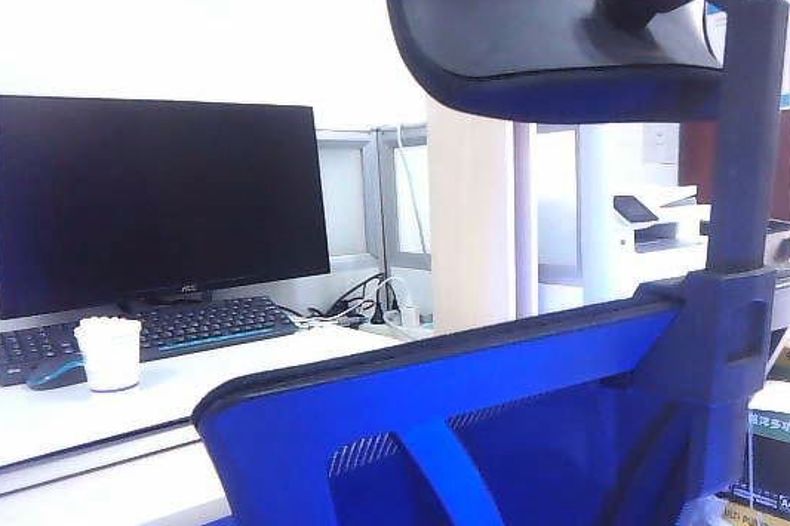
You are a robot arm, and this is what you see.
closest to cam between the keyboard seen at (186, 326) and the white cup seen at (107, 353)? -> white cup
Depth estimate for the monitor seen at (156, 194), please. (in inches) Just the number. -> 44.4
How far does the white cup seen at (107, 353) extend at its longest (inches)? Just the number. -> 3.7
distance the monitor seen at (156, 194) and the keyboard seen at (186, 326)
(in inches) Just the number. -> 9.1
